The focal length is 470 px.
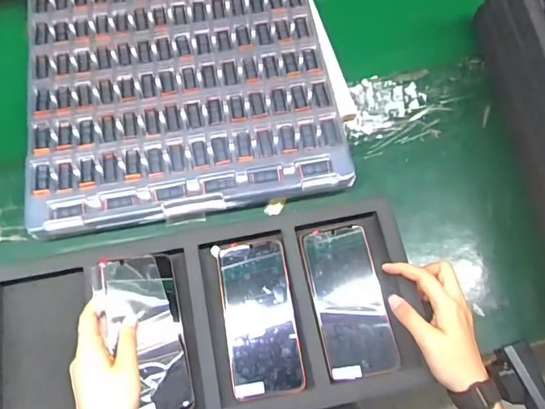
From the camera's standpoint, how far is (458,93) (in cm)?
67.4

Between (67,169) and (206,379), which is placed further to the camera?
(67,169)

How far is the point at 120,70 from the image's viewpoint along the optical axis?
0.631 metres

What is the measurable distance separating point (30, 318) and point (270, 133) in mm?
362

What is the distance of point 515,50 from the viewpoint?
596 millimetres

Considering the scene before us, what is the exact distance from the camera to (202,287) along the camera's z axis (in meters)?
0.541

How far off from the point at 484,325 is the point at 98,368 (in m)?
0.431

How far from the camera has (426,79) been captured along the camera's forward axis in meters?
0.668

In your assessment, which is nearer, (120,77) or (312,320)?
(312,320)

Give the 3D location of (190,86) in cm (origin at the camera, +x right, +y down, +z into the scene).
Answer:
(-11.0, -15.7, 62.3)

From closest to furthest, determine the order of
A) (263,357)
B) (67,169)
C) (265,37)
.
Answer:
(263,357) < (67,169) < (265,37)

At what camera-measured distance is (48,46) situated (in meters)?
0.647

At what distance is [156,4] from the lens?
2.217 ft

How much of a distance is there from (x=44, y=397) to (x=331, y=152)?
0.438 meters

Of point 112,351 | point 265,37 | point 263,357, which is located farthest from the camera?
point 265,37

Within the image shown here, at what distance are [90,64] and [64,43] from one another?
0.054m

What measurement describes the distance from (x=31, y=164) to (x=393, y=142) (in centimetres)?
46.9

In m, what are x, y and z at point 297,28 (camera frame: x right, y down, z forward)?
(0.035, -0.248, 0.658)

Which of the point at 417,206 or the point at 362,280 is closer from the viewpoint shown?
the point at 362,280

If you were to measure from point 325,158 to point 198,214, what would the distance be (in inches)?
6.79

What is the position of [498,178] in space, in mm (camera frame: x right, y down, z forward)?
(301, -35, 623)

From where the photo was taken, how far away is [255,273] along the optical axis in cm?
55.0

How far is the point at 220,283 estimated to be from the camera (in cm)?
54.7
